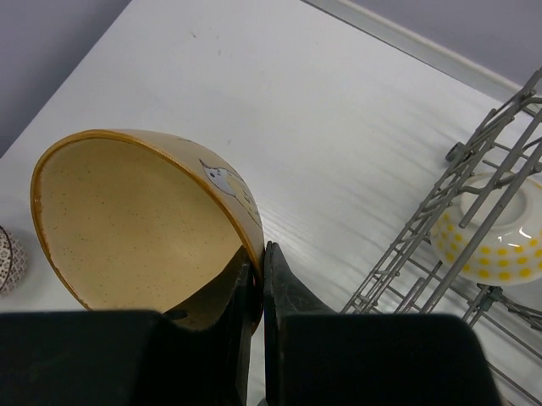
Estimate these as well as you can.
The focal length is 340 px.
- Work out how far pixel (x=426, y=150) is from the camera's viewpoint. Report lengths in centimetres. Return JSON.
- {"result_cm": 43.7}
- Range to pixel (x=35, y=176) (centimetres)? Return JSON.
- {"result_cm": 14.1}
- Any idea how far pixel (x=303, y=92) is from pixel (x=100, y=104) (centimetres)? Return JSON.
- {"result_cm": 30.6}
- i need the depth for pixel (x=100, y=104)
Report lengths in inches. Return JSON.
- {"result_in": 19.8}
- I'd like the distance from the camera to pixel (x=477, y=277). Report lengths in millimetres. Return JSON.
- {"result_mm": 322}
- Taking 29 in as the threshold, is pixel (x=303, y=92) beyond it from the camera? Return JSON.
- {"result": false}
